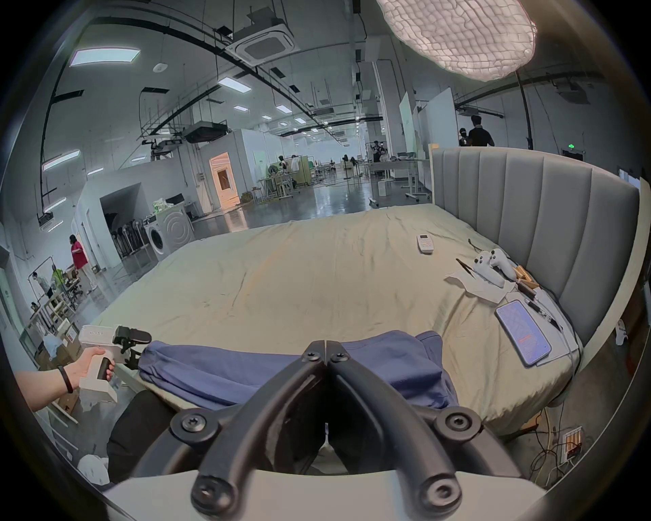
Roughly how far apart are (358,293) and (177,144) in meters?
8.750

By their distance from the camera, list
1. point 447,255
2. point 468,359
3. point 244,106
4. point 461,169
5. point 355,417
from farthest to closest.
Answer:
point 244,106, point 461,169, point 447,255, point 468,359, point 355,417

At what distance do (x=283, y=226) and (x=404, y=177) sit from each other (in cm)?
529.6

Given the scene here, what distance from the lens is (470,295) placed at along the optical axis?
38.4cm

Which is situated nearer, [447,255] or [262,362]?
[262,362]

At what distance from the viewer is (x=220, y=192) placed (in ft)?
22.194

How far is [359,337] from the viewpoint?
36.9cm

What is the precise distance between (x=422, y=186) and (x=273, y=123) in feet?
19.834

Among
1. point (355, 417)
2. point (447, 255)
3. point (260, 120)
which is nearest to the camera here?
point (355, 417)

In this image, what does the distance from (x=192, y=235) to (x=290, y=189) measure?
408.9cm

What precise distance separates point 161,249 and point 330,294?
315.3cm

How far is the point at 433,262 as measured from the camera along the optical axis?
0.543 m

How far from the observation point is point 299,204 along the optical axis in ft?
14.389

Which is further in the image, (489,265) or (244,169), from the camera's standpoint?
(244,169)

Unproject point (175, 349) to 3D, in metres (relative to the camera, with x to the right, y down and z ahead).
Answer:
(-0.363, 0.213, 0.338)

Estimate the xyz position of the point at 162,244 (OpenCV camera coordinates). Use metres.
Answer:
(-2.447, -0.245, 2.214)

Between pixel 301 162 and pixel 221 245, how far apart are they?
20.535 feet

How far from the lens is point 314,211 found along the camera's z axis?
3618mm

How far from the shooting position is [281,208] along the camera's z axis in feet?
14.404

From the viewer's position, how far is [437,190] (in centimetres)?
96.7

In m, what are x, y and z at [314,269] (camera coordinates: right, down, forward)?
(-0.037, 0.029, 0.634)

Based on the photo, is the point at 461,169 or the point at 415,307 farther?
the point at 461,169

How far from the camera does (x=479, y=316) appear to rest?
1.075 ft
